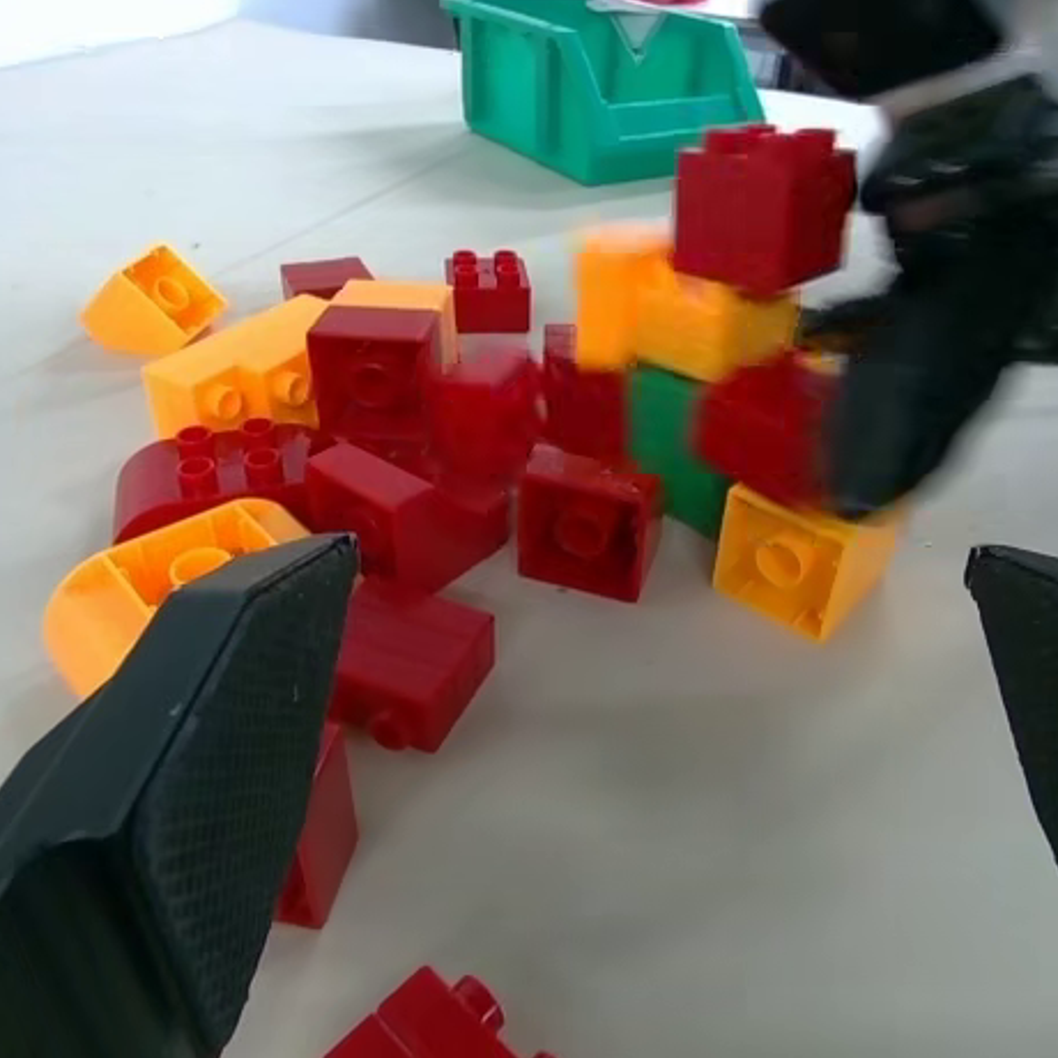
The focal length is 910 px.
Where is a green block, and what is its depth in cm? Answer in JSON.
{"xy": [663, 396], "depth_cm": 21.7}
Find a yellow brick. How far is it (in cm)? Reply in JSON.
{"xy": [796, 566], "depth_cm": 19.4}
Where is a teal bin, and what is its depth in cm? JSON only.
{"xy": [592, 83], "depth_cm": 45.8}
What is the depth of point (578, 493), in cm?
19.3
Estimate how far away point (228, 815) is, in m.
0.067
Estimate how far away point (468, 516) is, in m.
0.204
